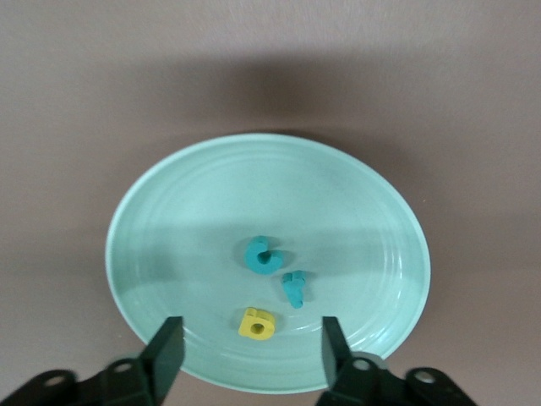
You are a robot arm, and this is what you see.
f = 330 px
Which one is more in the foreground, the spot at (263,59) or the spot at (418,361)?
Answer: spot at (263,59)
How far from the green plate at (169,229) is the spot at (77,282)? Answer in centimetres. A rough figure will do. Digits only.
Answer: 10
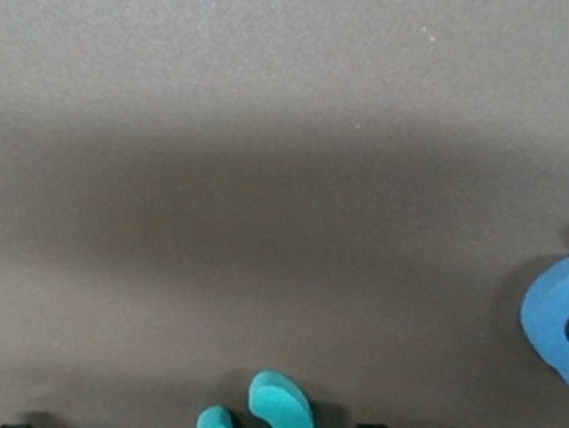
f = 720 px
How far from the spot at (320,147) is the spot at (480,170)? Answer in centimetres. A rough figure will do. Digits only.
Answer: 3
